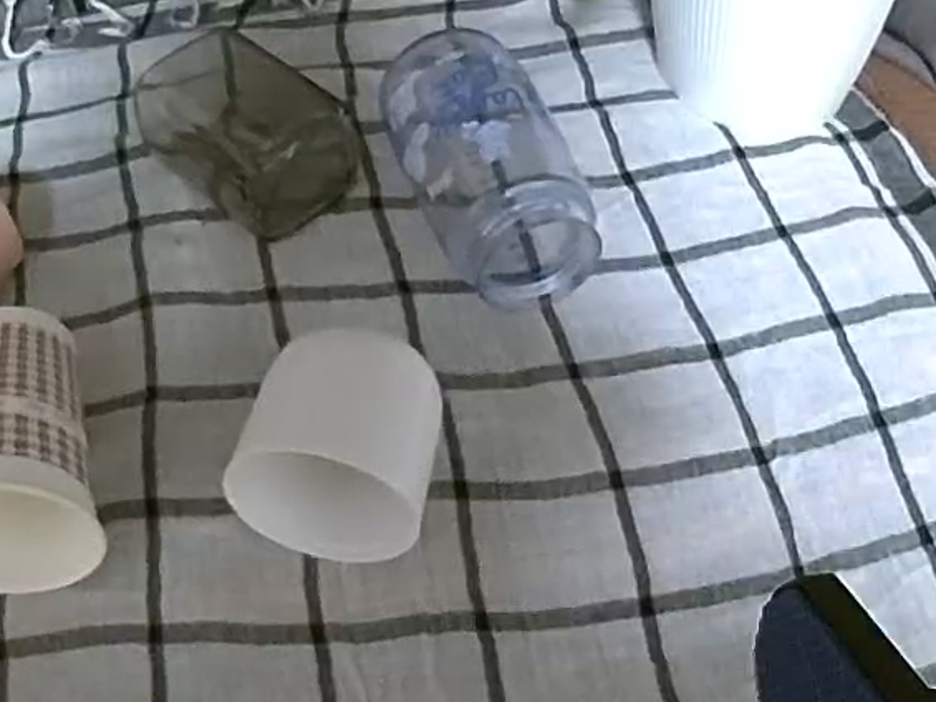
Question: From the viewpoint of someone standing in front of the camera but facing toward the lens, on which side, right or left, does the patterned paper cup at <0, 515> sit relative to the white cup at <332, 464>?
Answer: right

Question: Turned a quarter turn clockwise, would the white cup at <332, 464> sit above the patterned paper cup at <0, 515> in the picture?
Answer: no

